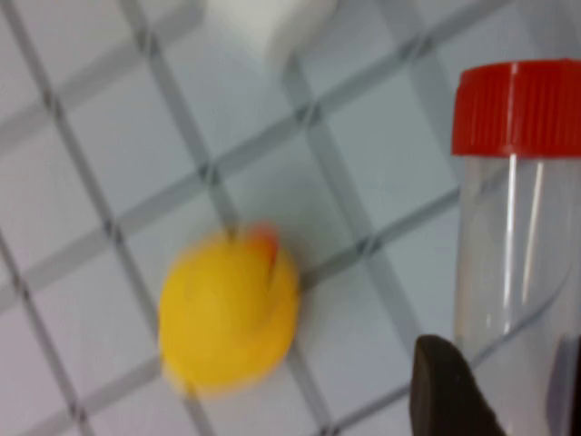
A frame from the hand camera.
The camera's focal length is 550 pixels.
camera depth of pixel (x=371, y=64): 20.0 centimetres.
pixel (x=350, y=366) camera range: 20.2 centimetres.
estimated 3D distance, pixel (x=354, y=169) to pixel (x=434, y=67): 4.6 centimetres.
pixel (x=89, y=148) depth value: 21.1 centimetres.
